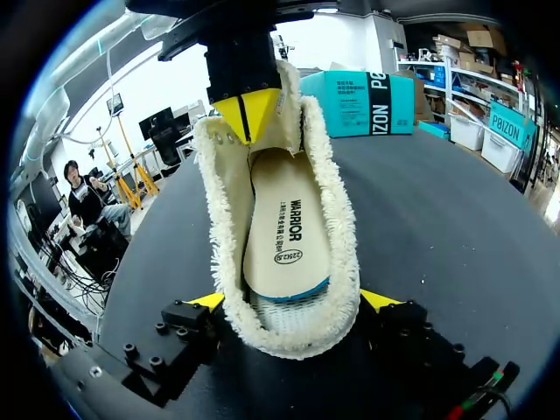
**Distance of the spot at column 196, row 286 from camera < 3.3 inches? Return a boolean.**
false

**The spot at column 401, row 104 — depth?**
About 12 inches from the camera.

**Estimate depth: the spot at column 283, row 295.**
About 3 inches.

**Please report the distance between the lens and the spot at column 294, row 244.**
Approximately 4 inches.

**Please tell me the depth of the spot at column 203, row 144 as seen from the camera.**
Its depth is about 4 inches.

